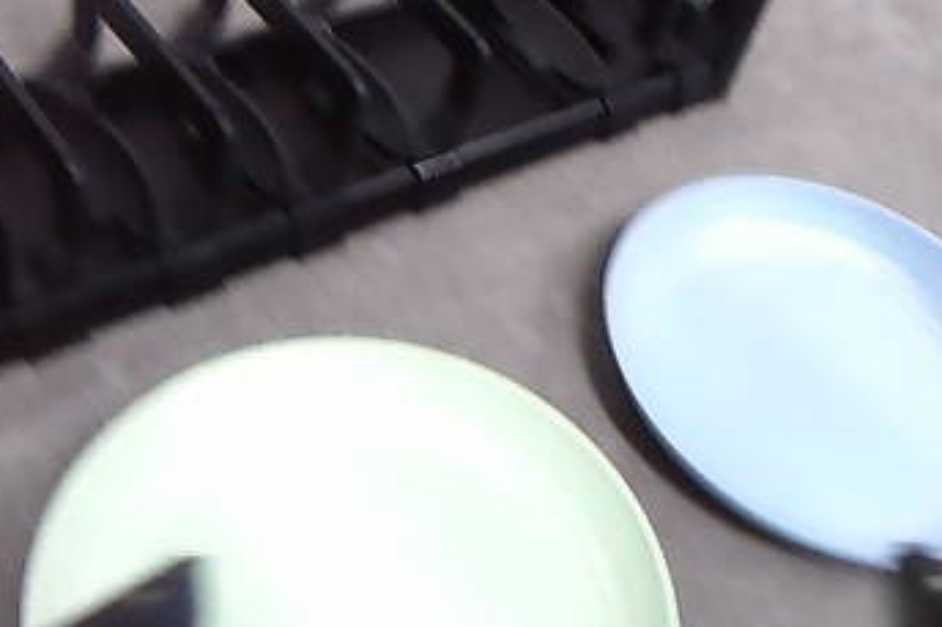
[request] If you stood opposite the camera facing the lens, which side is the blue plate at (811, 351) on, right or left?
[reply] Left
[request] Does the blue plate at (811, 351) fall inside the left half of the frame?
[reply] No
